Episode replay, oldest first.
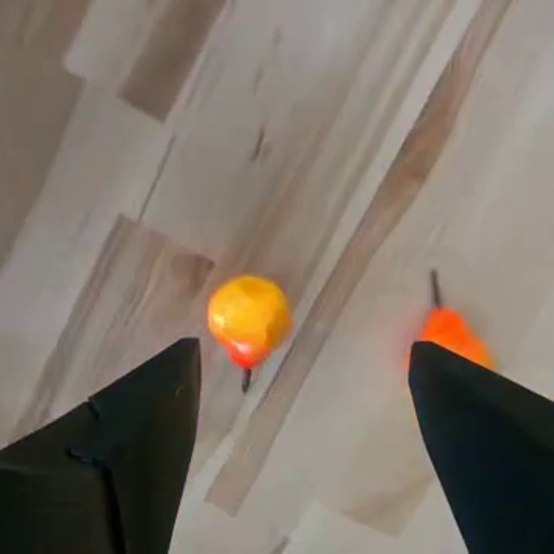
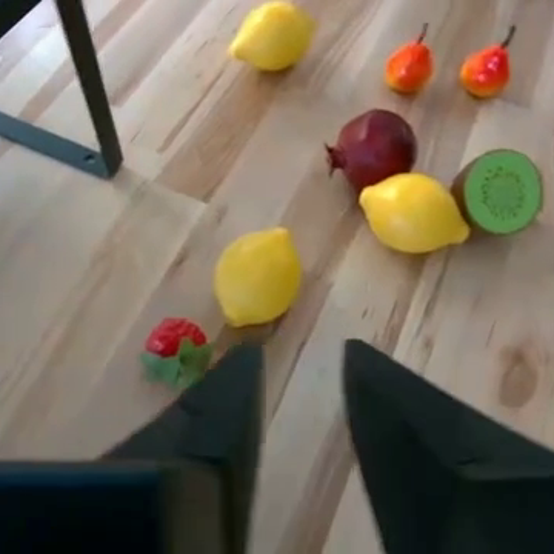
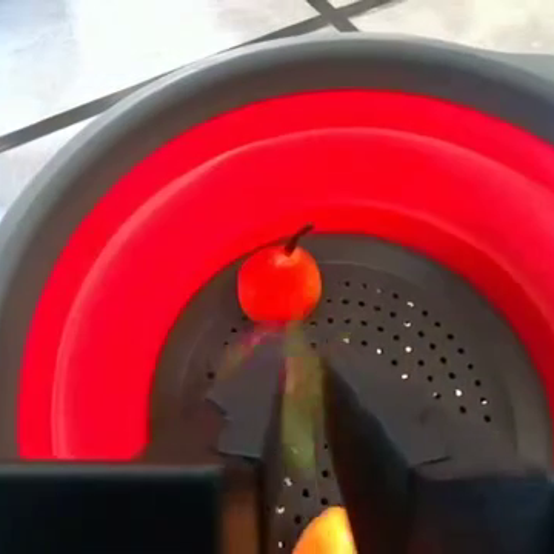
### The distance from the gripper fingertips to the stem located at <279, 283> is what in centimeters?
6.8 centimeters

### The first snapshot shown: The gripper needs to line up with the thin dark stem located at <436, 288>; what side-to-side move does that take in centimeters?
right: 6.3 centimeters

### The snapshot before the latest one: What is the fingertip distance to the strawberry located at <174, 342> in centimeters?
13.2 centimeters

